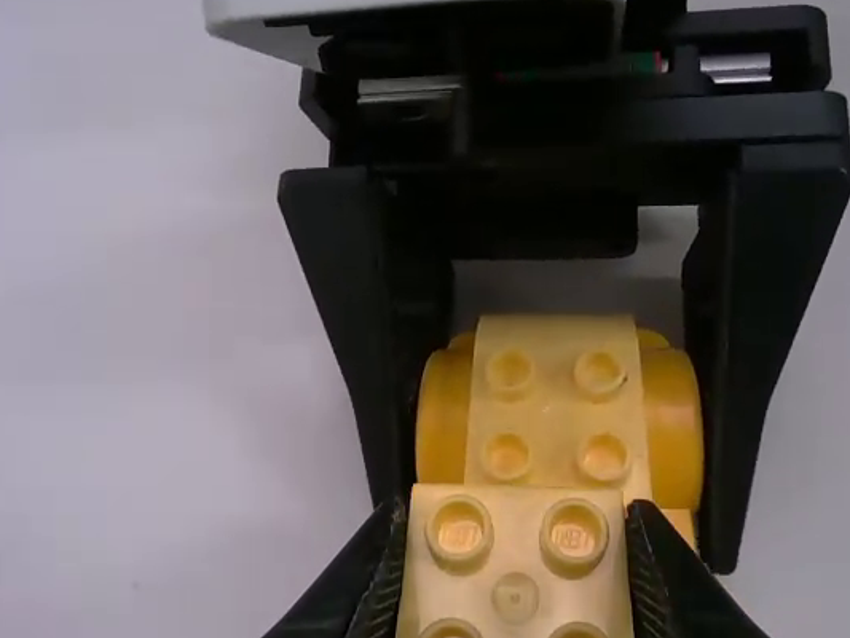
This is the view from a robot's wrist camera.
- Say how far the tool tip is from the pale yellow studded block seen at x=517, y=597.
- 0.4 in
